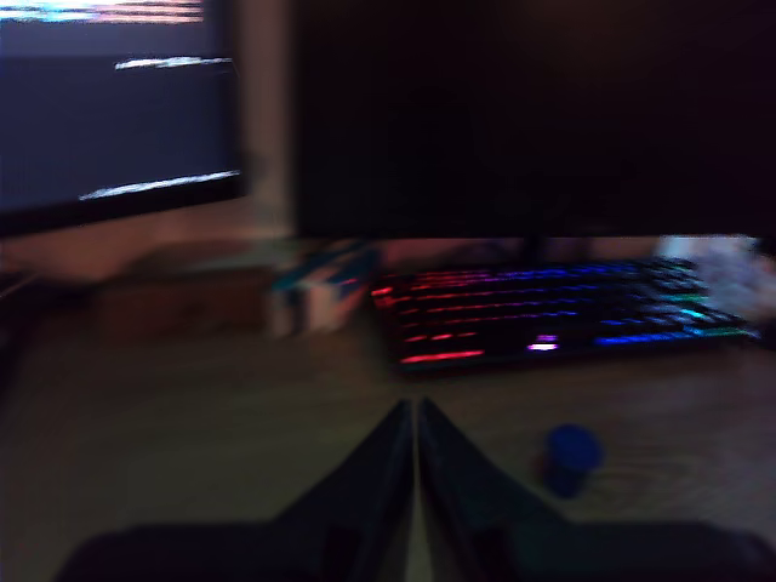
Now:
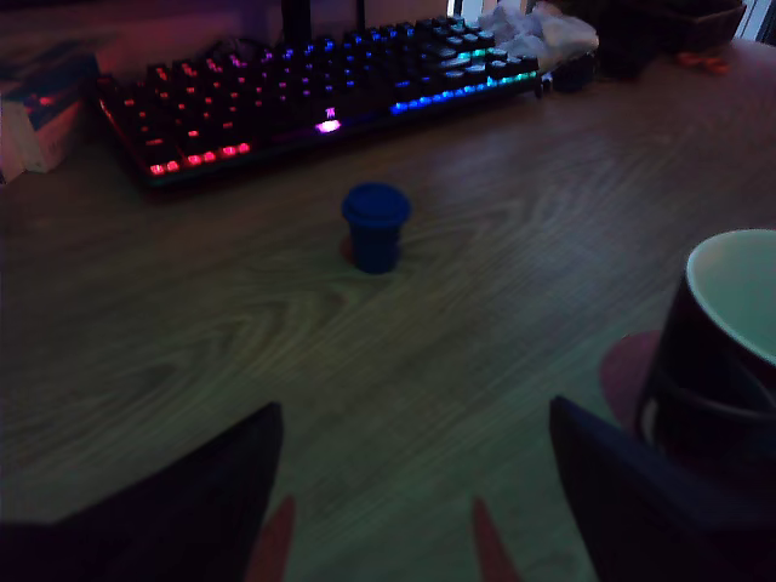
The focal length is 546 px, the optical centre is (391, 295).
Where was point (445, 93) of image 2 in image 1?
[645, 336]
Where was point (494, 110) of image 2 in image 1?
[692, 354]
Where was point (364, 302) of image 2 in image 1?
hidden
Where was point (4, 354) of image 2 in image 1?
[296, 480]
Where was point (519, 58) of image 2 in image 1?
[726, 314]
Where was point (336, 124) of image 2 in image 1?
[548, 346]
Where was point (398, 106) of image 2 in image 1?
[600, 339]
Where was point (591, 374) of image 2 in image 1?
out of view
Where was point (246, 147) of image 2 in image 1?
[478, 353]
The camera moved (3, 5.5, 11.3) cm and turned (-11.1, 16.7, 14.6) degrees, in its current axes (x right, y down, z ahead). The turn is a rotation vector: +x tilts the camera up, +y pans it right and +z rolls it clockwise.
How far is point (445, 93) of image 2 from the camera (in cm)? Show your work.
In image 1: (645, 336)
Lens distortion: small
With the camera's turn undone = (645, 336) rotated by (11.1, -16.7, -14.6) degrees = (462, 190)
Shift in y = 190 - 93 = 97 px
Pixels from centre = 190 - 295 = -105 px
Depth = (focal length * move down - pixels from centre * move ahead) / shift = (546 * 5.5 - (-105) * 11.3) / 97 = (3003 - (-1186.5)) / 97 = 4189.5 / 97 = 43.2 cm
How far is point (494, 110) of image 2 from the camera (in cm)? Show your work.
In image 1: (692, 354)
Lens distortion: small
With the camera's turn undone = (692, 354) rotated by (11.1, -16.7, -14.6) degrees = (503, 196)
Shift in y = 196 - 110 = 86 px
Pixels from centre = 196 - 295 = -99 px
Depth = (focal length * move down - pixels from centre * move ahead) / shift = (546 * 5.5 - (-99) * 11.3) / 86 = (3003 - (-1118.7)) / 86 = 4121.7 / 86 = 47.9 cm
